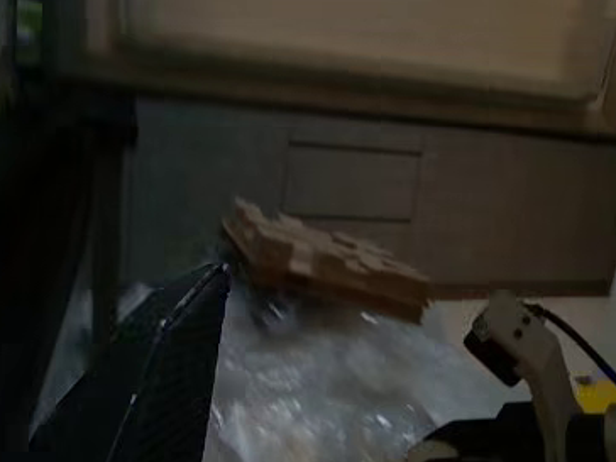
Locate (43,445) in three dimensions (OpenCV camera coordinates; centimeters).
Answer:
(-2.7, 2.2, 7.3)

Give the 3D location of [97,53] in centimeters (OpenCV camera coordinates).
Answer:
(-17.1, -14.6, 57.4)

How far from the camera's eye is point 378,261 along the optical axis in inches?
44.27

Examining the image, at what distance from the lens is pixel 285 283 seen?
1018 millimetres

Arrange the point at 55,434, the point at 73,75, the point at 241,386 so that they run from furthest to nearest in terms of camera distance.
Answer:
the point at 241,386 → the point at 73,75 → the point at 55,434

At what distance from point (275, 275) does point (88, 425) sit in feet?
3.071

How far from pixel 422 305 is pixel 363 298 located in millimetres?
103

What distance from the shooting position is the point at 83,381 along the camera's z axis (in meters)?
0.081

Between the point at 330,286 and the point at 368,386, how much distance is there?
158 millimetres

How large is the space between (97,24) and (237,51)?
11.5 centimetres

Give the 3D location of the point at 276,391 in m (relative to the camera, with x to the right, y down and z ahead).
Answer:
(-0.040, 0.218, 0.946)

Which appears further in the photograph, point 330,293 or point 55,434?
point 330,293

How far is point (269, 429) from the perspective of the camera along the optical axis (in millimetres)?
908

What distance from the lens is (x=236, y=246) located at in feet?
3.523

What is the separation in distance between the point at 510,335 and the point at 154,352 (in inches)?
13.35

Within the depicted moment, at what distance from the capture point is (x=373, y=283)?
1.062 metres

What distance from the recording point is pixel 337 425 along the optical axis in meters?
0.944

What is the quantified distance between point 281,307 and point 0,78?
0.565m

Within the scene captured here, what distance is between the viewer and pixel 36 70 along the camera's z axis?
0.581 metres

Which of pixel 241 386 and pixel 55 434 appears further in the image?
pixel 241 386

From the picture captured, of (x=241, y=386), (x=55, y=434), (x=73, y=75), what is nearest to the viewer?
(x=55, y=434)

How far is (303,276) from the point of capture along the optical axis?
1022 mm
